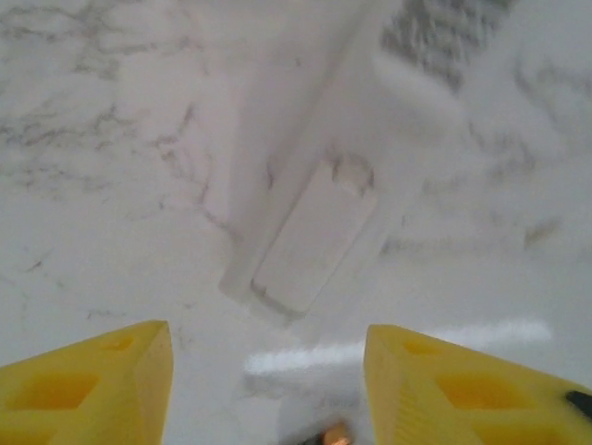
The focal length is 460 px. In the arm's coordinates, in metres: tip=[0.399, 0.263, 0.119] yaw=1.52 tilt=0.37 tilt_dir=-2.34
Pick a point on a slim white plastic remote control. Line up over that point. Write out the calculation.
Slim white plastic remote control: at (360, 152)
Going straight down, the gripper lands at: (332, 223)
Gap right in the picture: about 0.009 m
Gap up in the picture: about 0.026 m
Picture right, in the arm's axes = (cos(yaw), sin(yaw)) = (cos(1.52), sin(1.52)) = (0.051, 0.999)
Picture up, in the arm's axes = (-sin(yaw), cos(yaw)) = (-0.999, 0.051)
Move = gap right * picture right + gap up * picture up = 0.009 * (0.051, 0.999) + 0.026 * (-0.999, 0.051) = (-0.026, 0.010) m
Goal = tip + move = (0.399, 0.263) + (-0.026, 0.010) = (0.373, 0.273) m
Length of the move = sqrt((-0.026)^2 + 0.010^2) = 0.028 m
Lined up before moving (within 0.02 m)? 0.028 >= 0.02, so no
